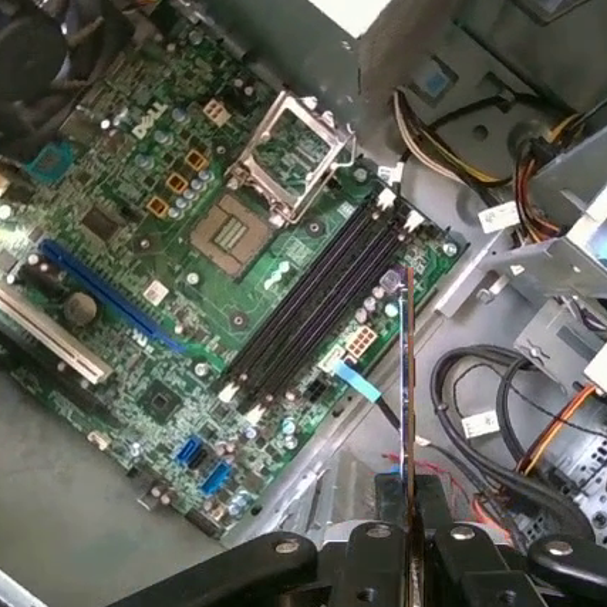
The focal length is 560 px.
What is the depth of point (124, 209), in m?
0.342
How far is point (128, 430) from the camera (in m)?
0.357
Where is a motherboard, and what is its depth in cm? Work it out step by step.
Location: (174, 276)
Opposite edges: (69, 423), (318, 112)
Size in pixels = √((318 - 69)² + (423 - 112)²) = 398 px
Real size ≈ 24.8 cm
Distance from the camera = focal length · real size / size in pixels = 560 · 24.8 / 398 = 34.9 cm
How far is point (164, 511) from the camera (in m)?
0.354
